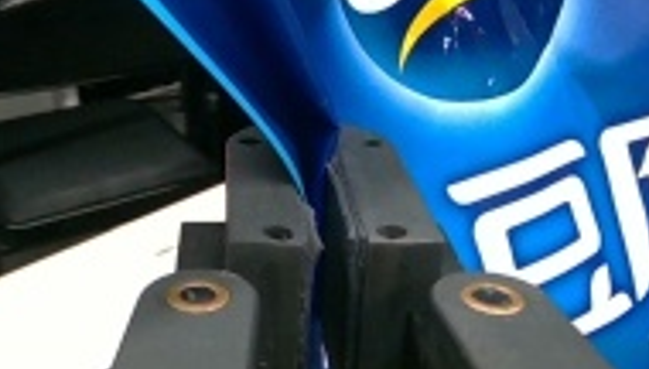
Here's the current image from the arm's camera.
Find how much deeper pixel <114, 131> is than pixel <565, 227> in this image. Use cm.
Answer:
122.5 centimetres
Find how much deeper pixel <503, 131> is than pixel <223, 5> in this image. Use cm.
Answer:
4.5 centimetres
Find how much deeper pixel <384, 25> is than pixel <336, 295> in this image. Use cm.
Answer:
2.1 centimetres
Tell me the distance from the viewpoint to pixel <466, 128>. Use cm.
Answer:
12.7 centimetres
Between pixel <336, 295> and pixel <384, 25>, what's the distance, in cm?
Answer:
4.3 centimetres
